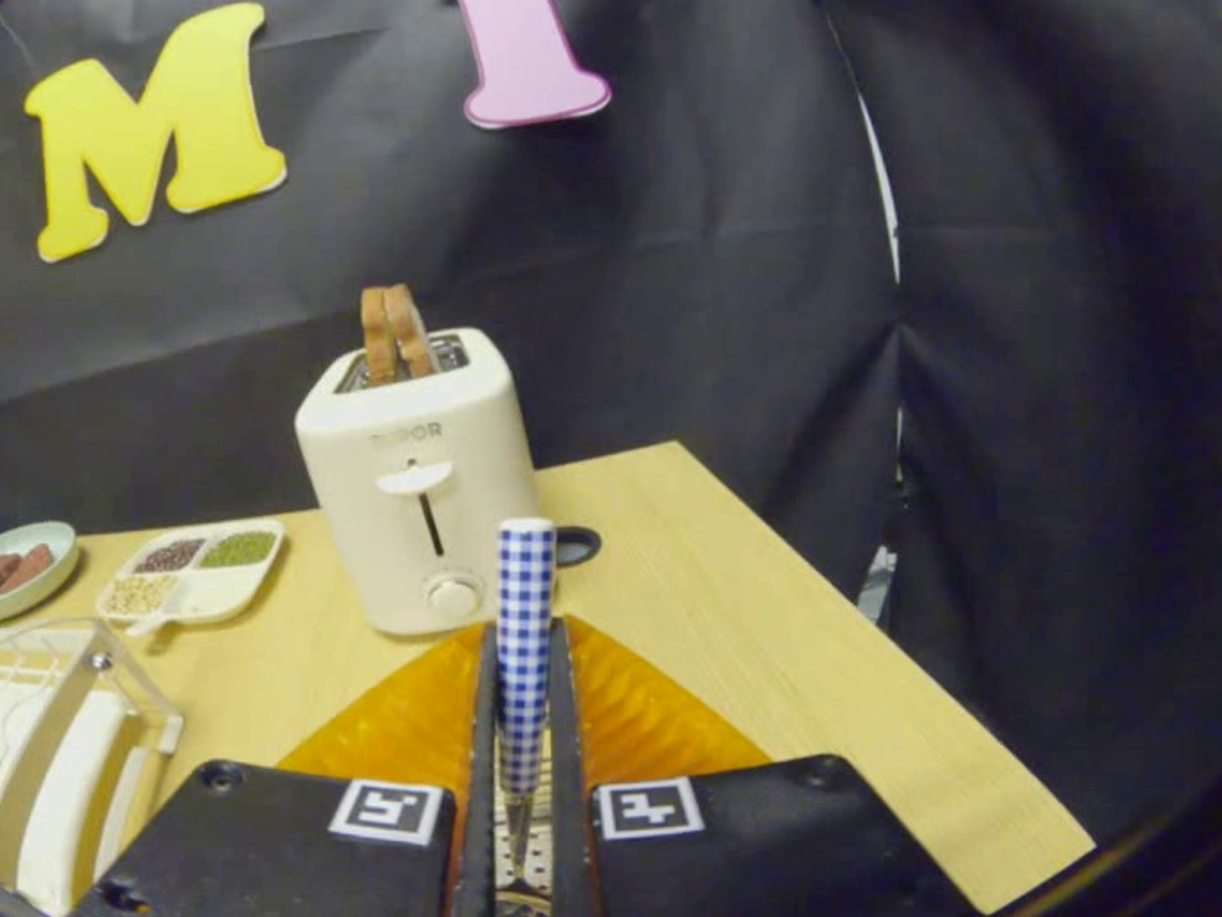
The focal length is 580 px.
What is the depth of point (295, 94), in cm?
52.9
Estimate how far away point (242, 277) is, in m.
0.567
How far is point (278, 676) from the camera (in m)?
0.298
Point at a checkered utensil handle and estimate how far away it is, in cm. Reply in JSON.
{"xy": [529, 535], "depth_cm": 11.9}
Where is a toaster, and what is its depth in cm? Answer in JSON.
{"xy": [416, 453], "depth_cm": 28.1}
